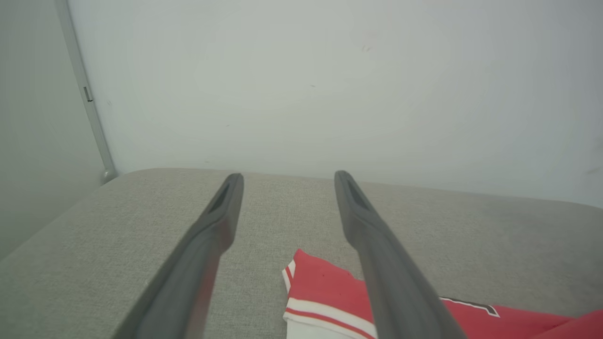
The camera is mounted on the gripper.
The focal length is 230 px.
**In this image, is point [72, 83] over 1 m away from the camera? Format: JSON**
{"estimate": false}

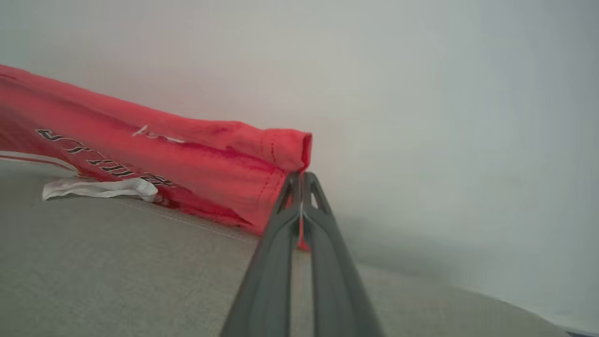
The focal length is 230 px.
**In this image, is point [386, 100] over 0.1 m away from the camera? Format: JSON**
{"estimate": true}

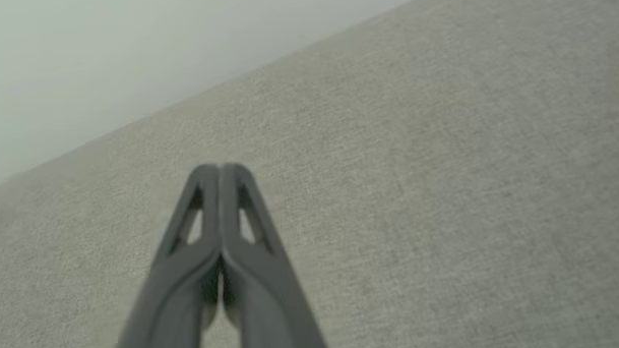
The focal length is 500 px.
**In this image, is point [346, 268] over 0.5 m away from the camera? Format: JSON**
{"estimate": false}

